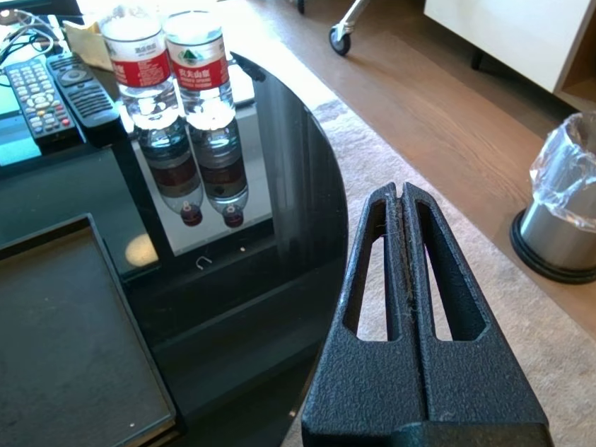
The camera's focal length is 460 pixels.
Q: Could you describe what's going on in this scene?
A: A black gripper is held over the edge of a glossy black table with a curved rim, which holds two water bottles, remote controls and a dark tray. Beyond the table are a light rug, a wooden floor, a metal bin with a clear plastic liner and part of a white piece of furniture.
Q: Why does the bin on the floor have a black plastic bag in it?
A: The bag lining the bin is actually clear, not black.
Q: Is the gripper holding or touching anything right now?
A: No, nothing; its fingers are closed and empty.
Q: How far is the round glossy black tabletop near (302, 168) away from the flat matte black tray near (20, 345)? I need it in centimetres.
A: approximately 31.7 cm
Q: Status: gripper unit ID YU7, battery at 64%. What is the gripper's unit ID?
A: YU7
